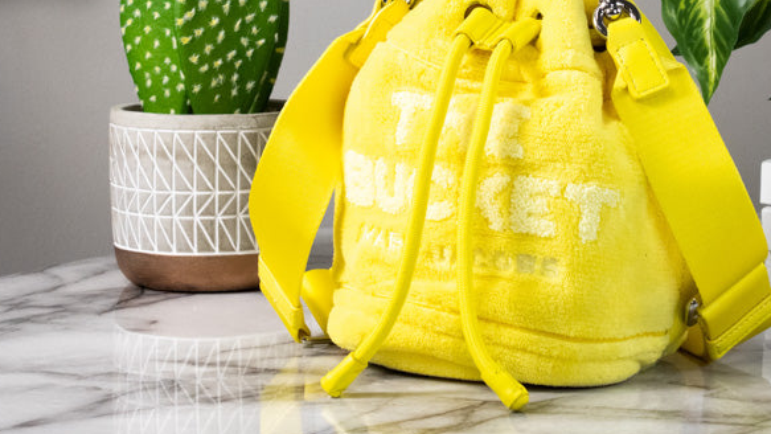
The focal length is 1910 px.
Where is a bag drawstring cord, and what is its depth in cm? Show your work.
Position in the image: (419, 200)
Endpoints: (339, 396), (488, 11)
Size in the image = √((488 − 339)² + (396 − 11)²) = 413 px
Actual size ≈ 21.1 cm
Depth = focal length × actual size / size in the image = 1910 × 21.1 / 413 = 97.6 cm
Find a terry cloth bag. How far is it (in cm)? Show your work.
Position in the image: (507, 188)
Endpoints: (275, 123), (767, 253)
Size in the image = √((767 − 275)² + (253 − 123)²) = 509 px
Actual size ≈ 26.7 cm
Depth = focal length × actual size / size in the image = 1910 × 26.7 / 509 = 100.2 cm
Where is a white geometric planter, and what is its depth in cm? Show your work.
Position in the image: (184, 197)
Endpoints: (184, 117), (185, 290)
Size in the image = √((185 − 184)² + (290 − 117)²) = 173 px
Actual size ≈ 10.8 cm
Depth = focal length × actual size / size in the image = 1910 × 10.8 / 173 = 119.2 cm
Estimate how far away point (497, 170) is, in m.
0.990
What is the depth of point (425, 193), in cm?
97.8
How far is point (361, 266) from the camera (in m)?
1.026
